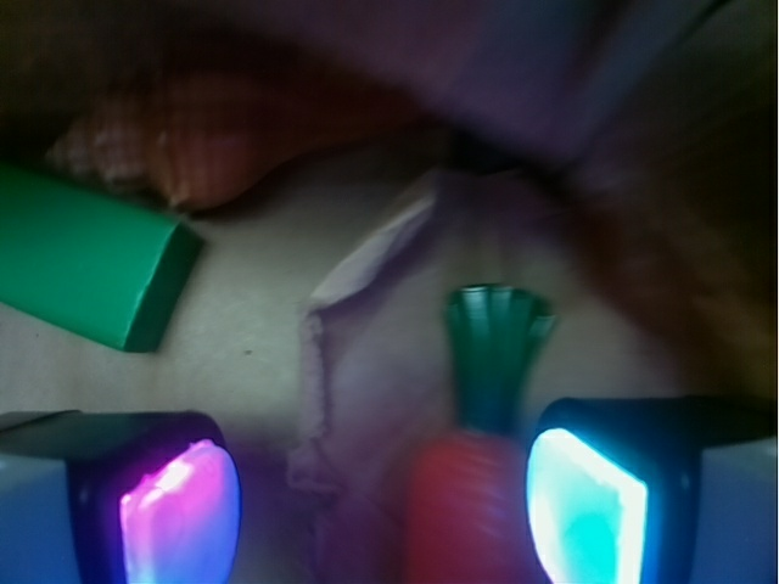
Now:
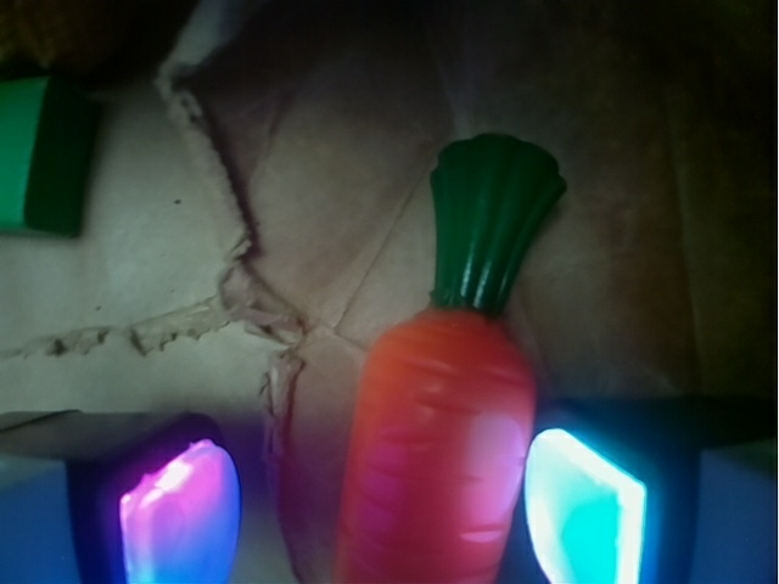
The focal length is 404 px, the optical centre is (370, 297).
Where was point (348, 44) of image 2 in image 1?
[429, 258]
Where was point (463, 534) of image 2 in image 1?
out of view
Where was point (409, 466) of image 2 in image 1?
out of view
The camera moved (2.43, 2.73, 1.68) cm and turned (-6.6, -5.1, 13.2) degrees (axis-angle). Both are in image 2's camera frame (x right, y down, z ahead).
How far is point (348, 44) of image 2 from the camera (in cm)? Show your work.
Match in image 1: (429, 258)
Lens distortion: too large to triangulate
Estimated depth ≈ 8.1 cm
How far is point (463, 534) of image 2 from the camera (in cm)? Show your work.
Match in image 1: out of view, so can't triangulate
Estimated depth ≈ 6.3 cm
